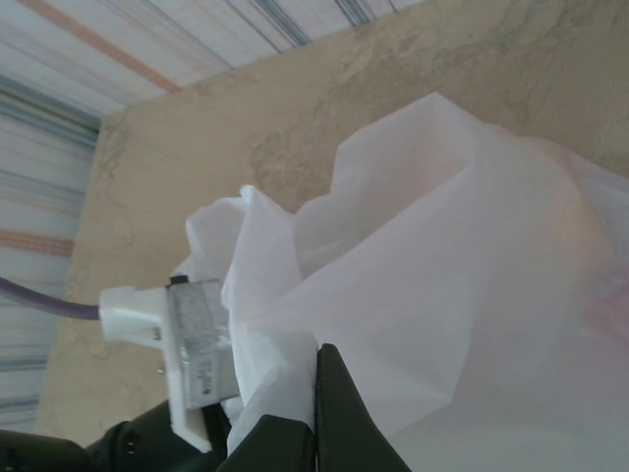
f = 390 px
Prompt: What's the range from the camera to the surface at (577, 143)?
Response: Its depth is about 11.4 in.

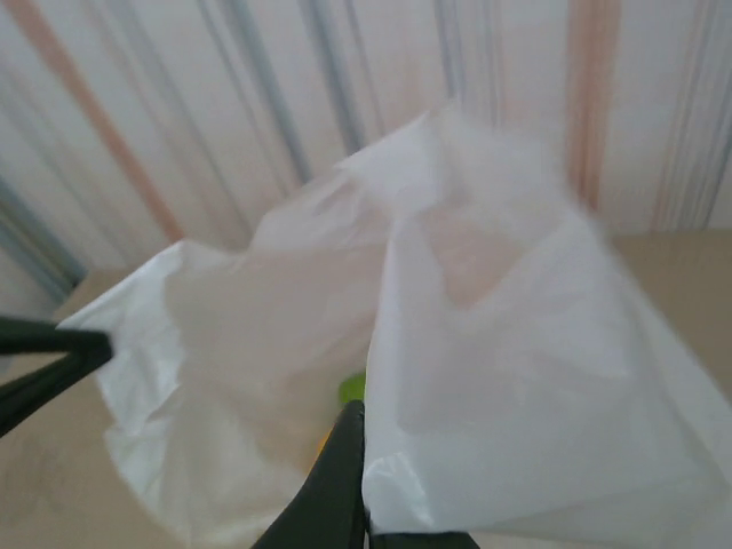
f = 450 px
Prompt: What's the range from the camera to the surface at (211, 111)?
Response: Its depth is about 22.6 in.

